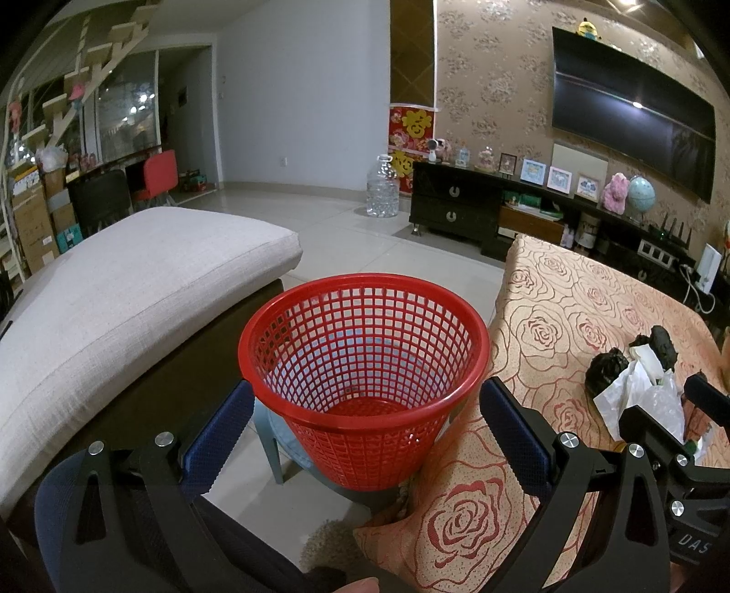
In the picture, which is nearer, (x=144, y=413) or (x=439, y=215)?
(x=144, y=413)

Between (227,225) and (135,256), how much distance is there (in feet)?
0.733

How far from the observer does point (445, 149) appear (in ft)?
4.446

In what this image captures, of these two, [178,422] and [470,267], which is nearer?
[178,422]

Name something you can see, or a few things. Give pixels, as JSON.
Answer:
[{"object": "red mesh wastebasket", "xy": [365, 361]}]

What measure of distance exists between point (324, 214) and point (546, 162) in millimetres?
1553

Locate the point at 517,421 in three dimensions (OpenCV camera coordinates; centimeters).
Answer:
(5.1, 3.9, 7.8)

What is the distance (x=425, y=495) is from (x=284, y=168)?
9.439 feet

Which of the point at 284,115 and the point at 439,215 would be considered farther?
the point at 284,115

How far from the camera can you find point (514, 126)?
1.311 m

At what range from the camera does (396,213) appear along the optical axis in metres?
1.915

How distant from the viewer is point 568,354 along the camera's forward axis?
292 millimetres

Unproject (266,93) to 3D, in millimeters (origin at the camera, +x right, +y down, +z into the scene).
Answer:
(-987, -2096, 2114)

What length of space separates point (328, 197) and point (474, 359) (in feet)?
7.694

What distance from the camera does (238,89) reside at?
88.39 inches

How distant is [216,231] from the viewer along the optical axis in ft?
1.715

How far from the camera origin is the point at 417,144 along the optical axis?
1.703 m

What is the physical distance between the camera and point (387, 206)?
1.871 meters
